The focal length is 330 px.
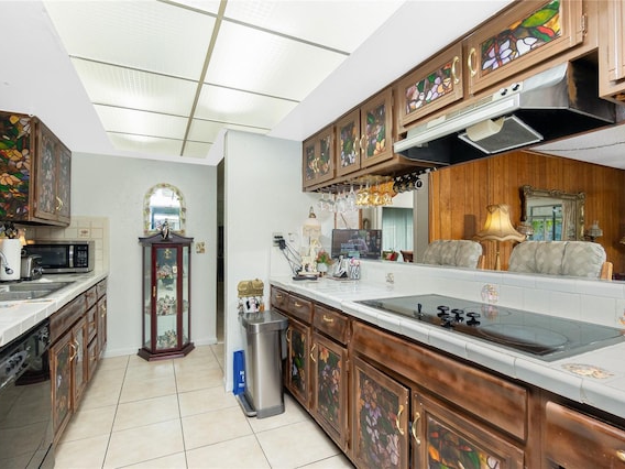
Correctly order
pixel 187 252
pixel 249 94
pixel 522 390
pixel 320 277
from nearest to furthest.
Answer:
1. pixel 522 390
2. pixel 249 94
3. pixel 320 277
4. pixel 187 252

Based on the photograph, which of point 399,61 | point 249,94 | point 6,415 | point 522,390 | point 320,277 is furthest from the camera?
point 320,277

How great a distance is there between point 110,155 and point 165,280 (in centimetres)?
154

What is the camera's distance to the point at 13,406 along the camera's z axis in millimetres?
1429

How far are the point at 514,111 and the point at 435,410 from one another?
1211mm

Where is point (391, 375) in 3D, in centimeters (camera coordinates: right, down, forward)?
(35, 63, 146)

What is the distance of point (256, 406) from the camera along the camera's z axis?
2405mm

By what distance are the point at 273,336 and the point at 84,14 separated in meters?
2.10

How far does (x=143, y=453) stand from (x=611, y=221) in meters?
3.27

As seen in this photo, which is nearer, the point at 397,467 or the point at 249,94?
the point at 397,467

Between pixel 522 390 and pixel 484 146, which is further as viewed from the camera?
pixel 484 146

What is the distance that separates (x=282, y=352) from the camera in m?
2.58

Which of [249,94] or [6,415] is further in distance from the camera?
[249,94]

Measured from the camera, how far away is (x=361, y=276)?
2.75m

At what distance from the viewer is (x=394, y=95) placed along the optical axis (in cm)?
195

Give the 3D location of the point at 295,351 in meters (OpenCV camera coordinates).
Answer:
(-0.13, 0.89, 2.49)

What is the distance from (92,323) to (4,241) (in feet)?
3.02

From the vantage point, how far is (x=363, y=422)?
65.7 inches

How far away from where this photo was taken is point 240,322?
2.88 meters

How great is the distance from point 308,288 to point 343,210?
36.6 inches

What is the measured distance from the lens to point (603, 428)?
0.72 m

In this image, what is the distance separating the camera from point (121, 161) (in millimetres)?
3826

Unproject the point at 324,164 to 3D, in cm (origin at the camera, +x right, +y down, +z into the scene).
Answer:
(10, -59, 279)
